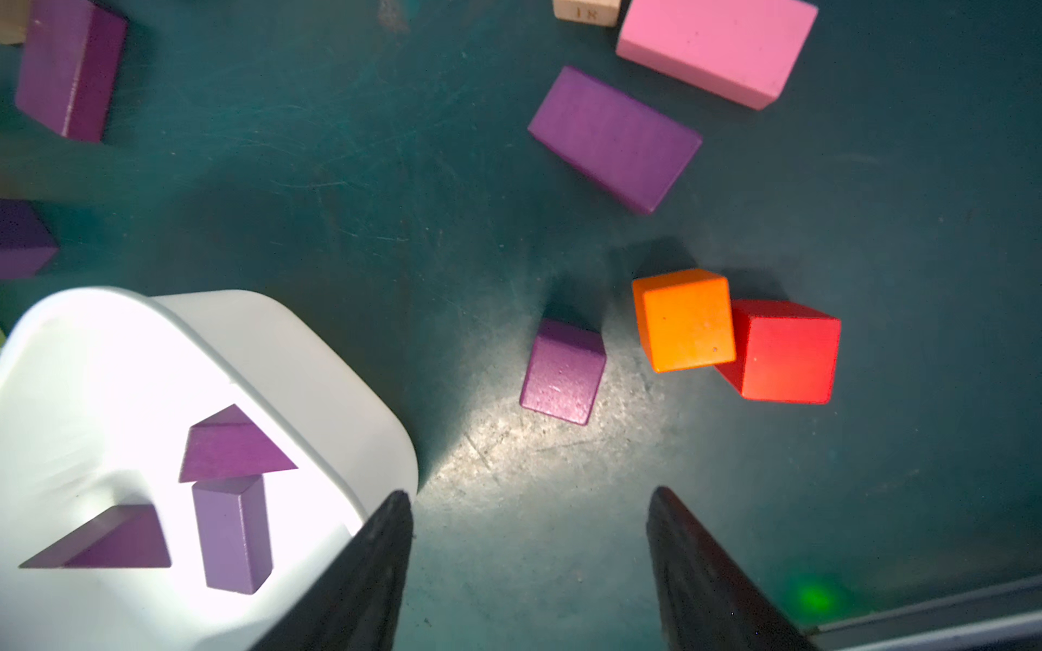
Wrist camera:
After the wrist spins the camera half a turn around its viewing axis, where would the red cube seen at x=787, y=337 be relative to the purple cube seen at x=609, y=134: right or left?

left

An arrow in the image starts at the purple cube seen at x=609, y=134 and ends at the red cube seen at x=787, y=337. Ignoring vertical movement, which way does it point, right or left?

right

